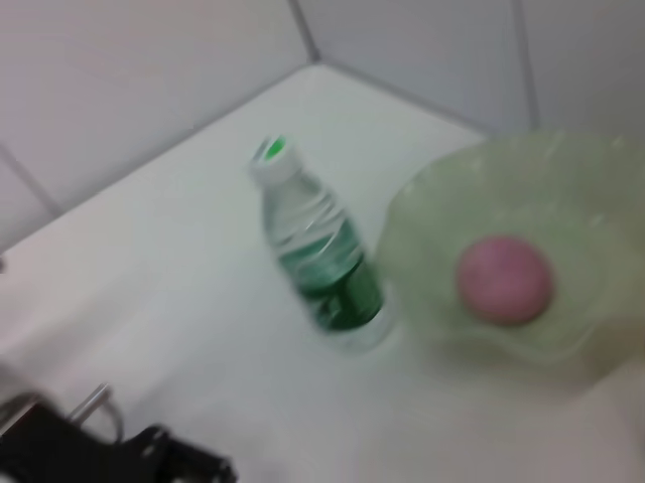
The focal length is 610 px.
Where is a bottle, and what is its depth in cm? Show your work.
Position in the image: (316, 258)
Endpoints: (277, 264), (354, 223)
Size in pixels = √((354 - 277)² + (264 - 223)²) = 87 px
True size ≈ 5.7 cm
Depth = focal length × true size / size in pixels = 610 × 5.7 / 87 = 40.0 cm
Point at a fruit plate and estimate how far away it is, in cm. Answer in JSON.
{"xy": [564, 192], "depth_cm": 47.7}
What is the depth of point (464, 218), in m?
0.491
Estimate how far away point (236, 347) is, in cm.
50.1
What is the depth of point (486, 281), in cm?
41.0
